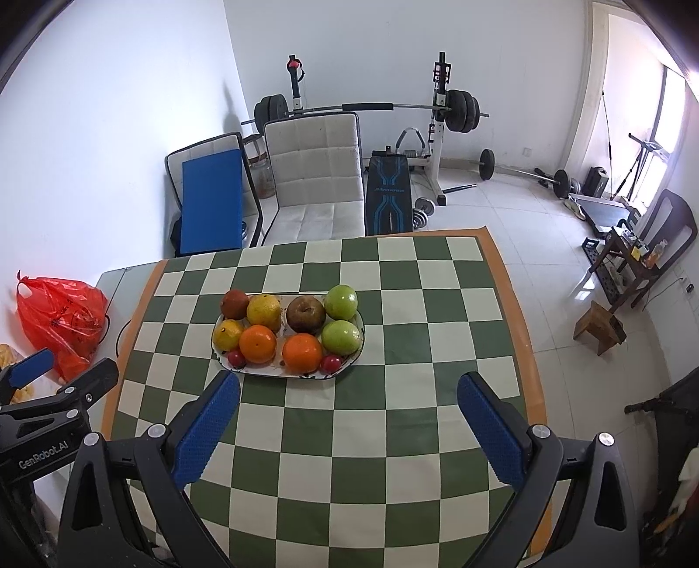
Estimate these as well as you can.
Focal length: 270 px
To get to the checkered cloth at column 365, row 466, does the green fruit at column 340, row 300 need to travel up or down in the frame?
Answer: Down
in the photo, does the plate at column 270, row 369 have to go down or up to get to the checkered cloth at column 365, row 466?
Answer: Down
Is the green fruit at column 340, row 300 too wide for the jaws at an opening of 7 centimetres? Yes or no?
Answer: No
